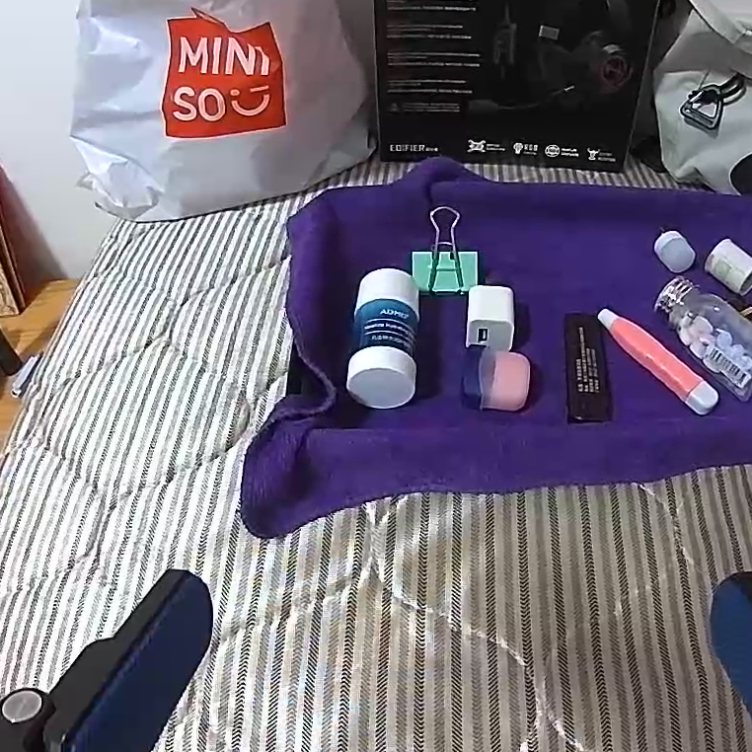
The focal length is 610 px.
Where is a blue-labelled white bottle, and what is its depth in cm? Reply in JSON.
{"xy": [380, 380], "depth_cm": 30.6}
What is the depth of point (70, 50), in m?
0.442
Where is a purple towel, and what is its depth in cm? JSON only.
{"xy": [571, 246], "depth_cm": 41.2}
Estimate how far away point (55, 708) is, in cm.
6.3
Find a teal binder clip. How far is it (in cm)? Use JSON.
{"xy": [440, 268], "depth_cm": 37.4}
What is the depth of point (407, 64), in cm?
40.8
